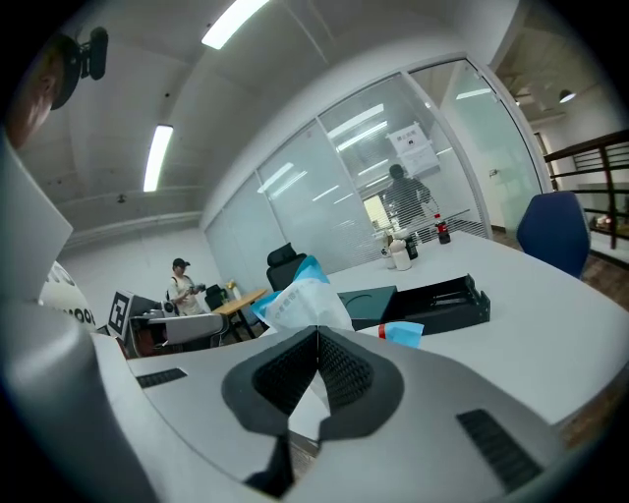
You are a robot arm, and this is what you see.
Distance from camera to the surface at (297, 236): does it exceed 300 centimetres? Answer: No.
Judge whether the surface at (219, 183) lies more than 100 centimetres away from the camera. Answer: Yes.
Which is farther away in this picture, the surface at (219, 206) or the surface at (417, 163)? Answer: The surface at (219, 206) is the farther one.
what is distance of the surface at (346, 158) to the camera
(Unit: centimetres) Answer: The depth is 137 centimetres.
